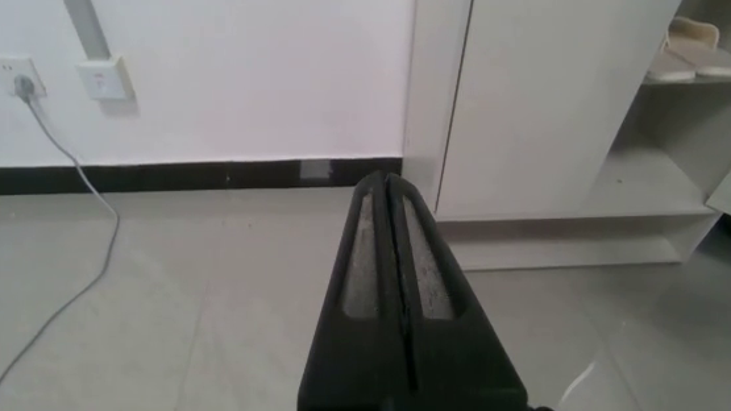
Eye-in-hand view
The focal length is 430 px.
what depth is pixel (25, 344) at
Depth: 69.7 centimetres.

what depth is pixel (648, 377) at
Depth: 71.2 centimetres.

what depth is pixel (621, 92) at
Depth: 61.4 centimetres.

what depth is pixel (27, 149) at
Depth: 88.7 centimetres.

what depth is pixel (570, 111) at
Depth: 62.4 centimetres.

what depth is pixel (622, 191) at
Depth: 81.4 centimetres.

